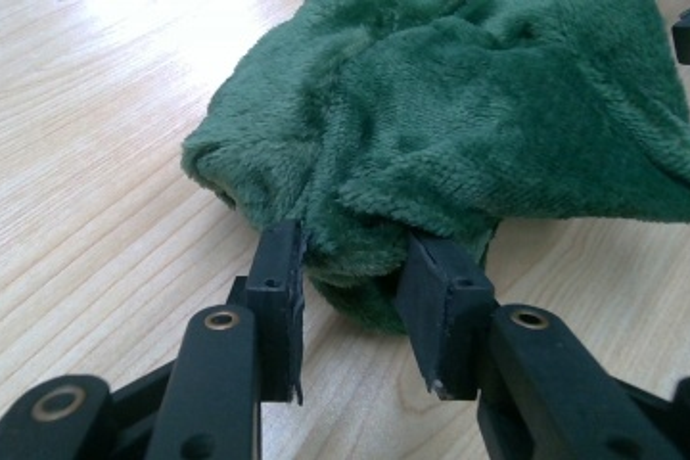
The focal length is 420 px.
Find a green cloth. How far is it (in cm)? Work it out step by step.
Position in the image: (445, 115)
Endpoints: (236, 207), (669, 52)
Size in the image = √((669 - 236)² + (207 - 52)²) = 460 px
Physical size ≈ 10.5 cm
Depth = focal length × physical size / size in the image = 420 × 10.5 / 460 = 9.6 cm
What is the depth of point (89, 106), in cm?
19.7
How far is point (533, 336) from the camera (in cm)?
6.6
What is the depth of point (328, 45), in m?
0.12
